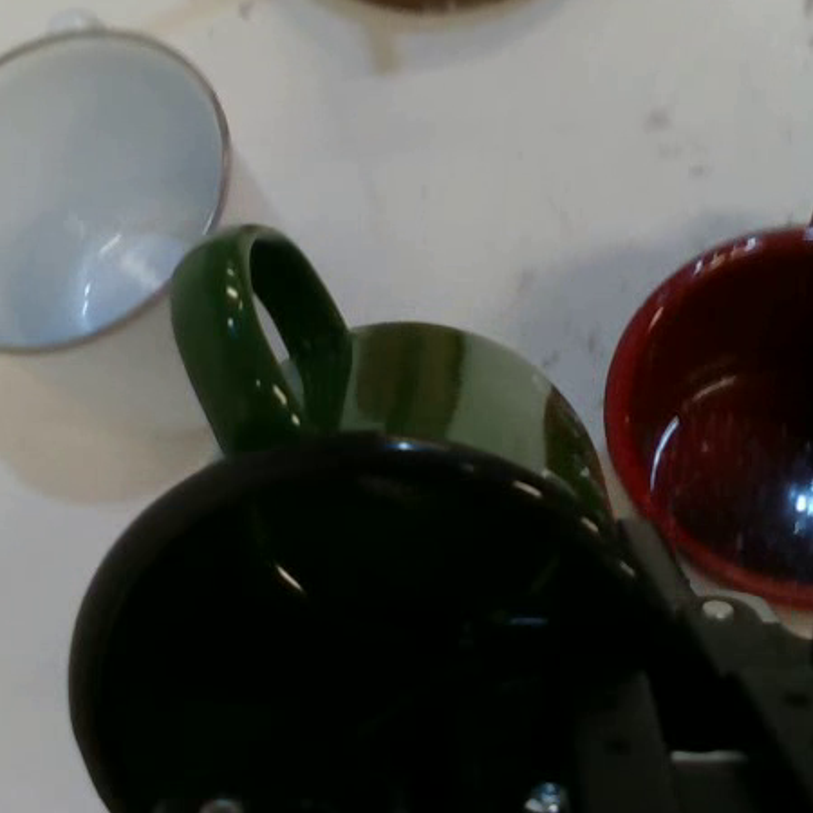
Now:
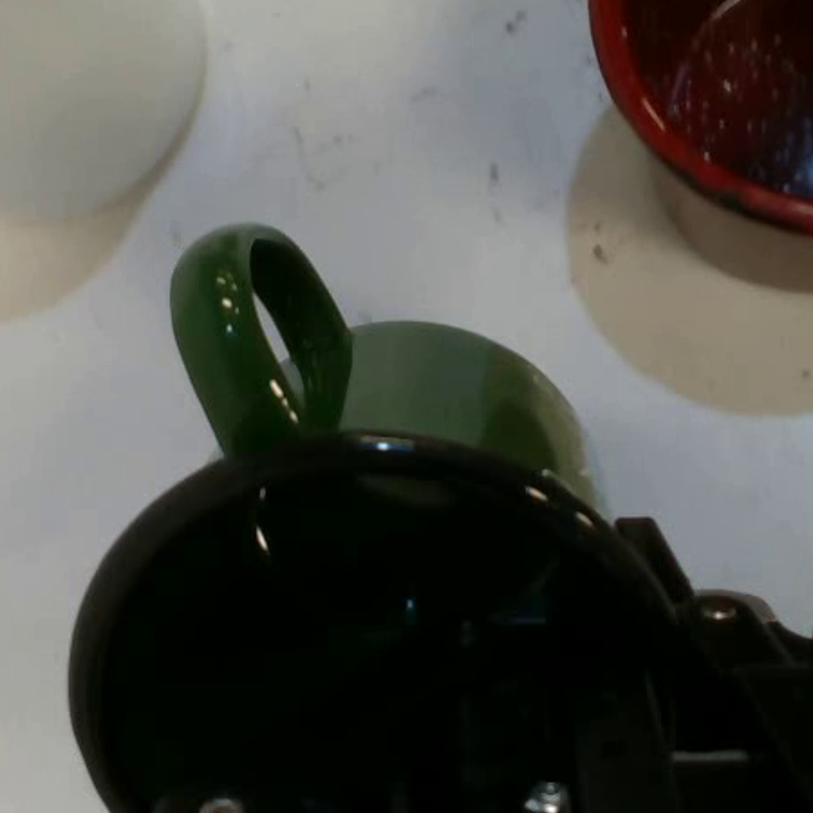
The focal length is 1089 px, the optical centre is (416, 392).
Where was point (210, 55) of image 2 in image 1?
hidden
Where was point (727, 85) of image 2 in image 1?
[705, 446]
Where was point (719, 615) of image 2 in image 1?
on the gripper
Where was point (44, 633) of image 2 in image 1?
[58, 780]
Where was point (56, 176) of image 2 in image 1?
[173, 406]
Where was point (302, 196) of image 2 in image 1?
hidden
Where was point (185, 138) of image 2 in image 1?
hidden
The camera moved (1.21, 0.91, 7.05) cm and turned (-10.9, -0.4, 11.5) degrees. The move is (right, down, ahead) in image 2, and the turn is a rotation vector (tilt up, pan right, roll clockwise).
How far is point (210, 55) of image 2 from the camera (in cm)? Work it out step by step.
Match in image 1: hidden, so can't triangulate
Depth ≈ 32.4 cm
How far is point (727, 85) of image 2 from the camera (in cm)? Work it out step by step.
Match in image 1: (705, 446)
Lens distortion: small
Corrected for the turn = (705, 446) rotated by (10.9, 0.4, -11.5) degrees = (701, 178)
Shift in y = 178 - 85 = 93 px
Pixels from centre = 178 - 392 = -214 px
Depth = (focal length · move down - pixels from centre · move ahead) / shift = (1089 · 0.91 - (-214) · 7.05) / 93 = (990.99 - (-1508.7)) / 93 = 2499.69 / 93 = 26.9 cm
